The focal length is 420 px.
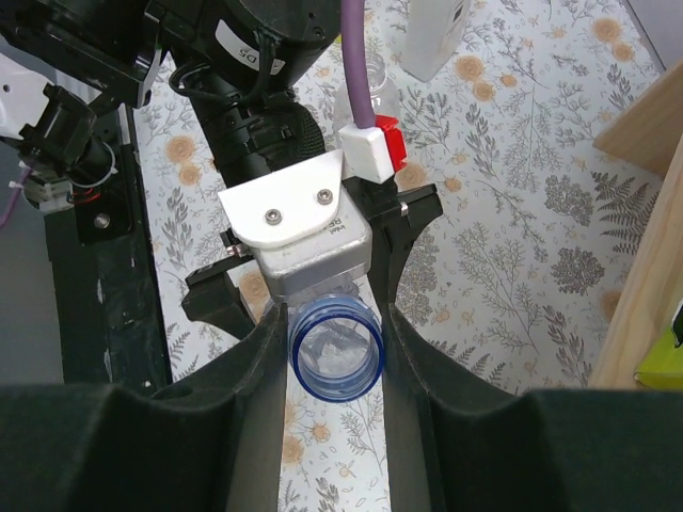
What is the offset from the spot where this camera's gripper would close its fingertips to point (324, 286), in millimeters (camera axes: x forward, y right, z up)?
(11, -5, 9)

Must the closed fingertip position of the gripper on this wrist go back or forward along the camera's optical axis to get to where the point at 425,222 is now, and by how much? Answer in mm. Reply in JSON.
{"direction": "forward", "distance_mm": 72}

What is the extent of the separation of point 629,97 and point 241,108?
1.856ft

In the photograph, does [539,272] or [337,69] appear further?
[337,69]

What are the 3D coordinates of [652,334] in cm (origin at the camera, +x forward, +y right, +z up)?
(27.0, 20.2, -4.8)

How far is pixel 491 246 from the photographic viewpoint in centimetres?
50.7

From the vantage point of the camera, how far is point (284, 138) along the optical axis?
0.22 m

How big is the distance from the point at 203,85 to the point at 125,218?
0.38 meters

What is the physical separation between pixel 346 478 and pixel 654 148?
51.9 cm

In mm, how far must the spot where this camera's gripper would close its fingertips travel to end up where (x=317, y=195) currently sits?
43

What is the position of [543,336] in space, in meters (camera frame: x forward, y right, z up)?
(0.479, 0.232, -0.087)

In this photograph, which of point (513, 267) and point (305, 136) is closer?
point (305, 136)

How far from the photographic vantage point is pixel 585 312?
0.48 m

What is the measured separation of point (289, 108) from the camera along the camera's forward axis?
8.66 inches

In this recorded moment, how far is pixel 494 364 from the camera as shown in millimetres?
474

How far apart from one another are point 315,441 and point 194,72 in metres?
0.39

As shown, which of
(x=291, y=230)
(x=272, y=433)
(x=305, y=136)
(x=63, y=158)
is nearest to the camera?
(x=272, y=433)

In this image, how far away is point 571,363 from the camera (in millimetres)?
471

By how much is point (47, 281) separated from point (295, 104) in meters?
0.46

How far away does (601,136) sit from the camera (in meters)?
0.52

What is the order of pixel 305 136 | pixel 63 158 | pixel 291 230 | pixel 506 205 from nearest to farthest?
pixel 291 230 < pixel 305 136 < pixel 63 158 < pixel 506 205

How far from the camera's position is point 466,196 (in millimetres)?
523

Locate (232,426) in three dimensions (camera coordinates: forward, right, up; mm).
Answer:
(62, -16, -25)

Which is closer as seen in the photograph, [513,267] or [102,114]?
[513,267]

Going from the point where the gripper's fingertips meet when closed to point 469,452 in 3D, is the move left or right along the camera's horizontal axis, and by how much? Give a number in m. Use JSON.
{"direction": "right", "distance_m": 0.017}

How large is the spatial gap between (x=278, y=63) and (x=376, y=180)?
68 mm

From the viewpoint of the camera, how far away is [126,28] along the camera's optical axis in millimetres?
190
